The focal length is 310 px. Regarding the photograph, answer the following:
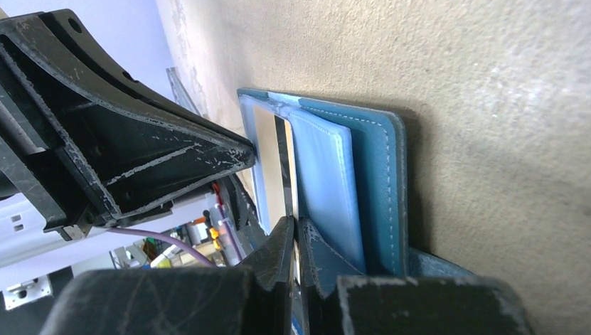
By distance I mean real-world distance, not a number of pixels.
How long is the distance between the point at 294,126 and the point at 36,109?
110 mm

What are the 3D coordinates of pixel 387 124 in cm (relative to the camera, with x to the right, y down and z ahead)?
(2.3, -1.0, 7.6)

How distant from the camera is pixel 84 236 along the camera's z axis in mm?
156

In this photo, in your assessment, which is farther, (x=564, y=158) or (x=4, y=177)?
(x=4, y=177)

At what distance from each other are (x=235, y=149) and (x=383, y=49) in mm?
119

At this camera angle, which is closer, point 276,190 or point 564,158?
point 564,158

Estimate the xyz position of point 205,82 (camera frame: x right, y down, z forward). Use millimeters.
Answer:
(-95, -89, 329)

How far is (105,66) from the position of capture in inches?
6.31

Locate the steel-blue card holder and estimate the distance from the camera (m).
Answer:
[379, 176], 0.084 m

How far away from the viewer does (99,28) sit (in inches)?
20.57

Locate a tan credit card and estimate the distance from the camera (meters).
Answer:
[267,157], 0.172 meters

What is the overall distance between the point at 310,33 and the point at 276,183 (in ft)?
0.269

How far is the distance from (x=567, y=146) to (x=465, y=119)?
0.018 m

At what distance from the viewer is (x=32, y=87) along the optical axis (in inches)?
5.08

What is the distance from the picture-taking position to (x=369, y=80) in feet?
0.285

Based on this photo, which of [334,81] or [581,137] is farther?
[334,81]

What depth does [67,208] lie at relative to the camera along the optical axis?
15.1cm

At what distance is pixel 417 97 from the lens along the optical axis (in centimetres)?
7.3

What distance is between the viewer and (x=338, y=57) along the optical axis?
0.097 metres
